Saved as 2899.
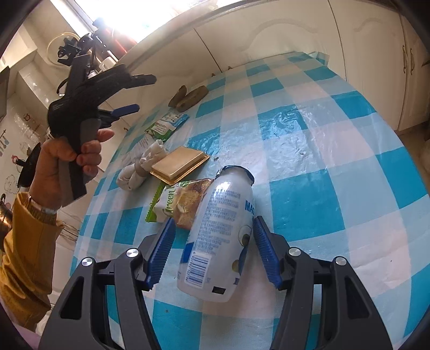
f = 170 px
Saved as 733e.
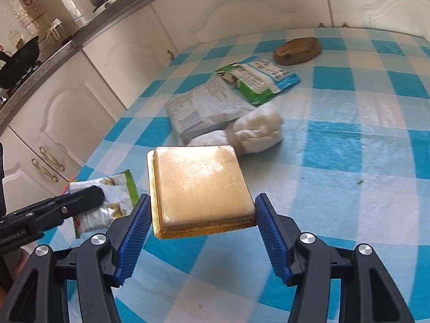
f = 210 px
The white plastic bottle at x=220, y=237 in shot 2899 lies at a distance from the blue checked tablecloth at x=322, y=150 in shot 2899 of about 12.3 centimeters.
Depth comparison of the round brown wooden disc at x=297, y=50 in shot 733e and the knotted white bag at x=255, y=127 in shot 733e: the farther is the round brown wooden disc.
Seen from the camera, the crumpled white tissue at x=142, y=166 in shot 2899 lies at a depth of 22.3 centimeters.
